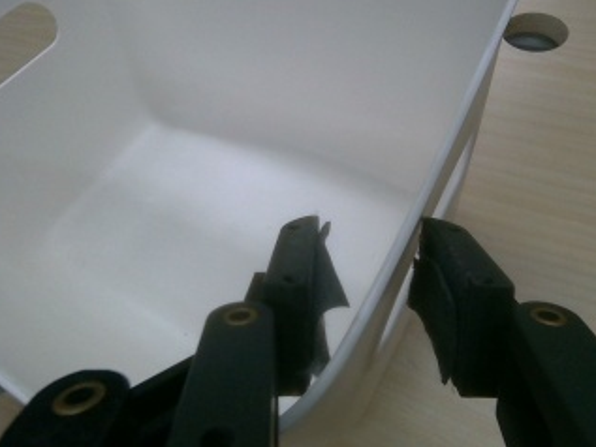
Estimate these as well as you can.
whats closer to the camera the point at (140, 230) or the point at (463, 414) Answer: The point at (463, 414)
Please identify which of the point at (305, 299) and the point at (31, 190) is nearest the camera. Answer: The point at (305, 299)
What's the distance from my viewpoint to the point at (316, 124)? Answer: About 25.9 centimeters
